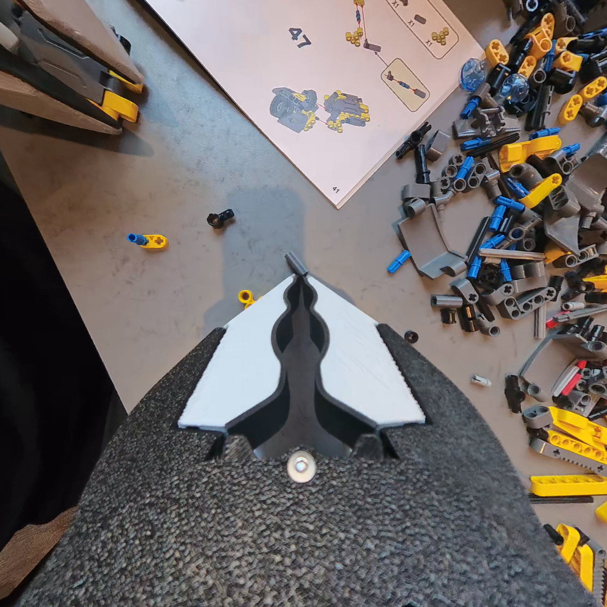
From where this photo was taken, how far away is the surface at (189, 221)? Answer: around 152 millimeters
How far does the surface at (226, 335) lie from the point of view of this shot? Answer: around 92 millimeters
does the surface at (70, 503) exceed 440 millimeters in distance from the camera
Reply YES or NO. Answer: NO
Estimate depth: the surface at (104, 262). Answer: around 151 millimeters
Estimate the camera's range to the surface at (548, 122). Answer: around 155 millimeters
Compute the depth of the surface at (358, 66) in camera coordinates. Answer: around 148 millimeters
How far is the surface at (70, 503) from the surface at (226, 335)? Answer: around 309 millimeters
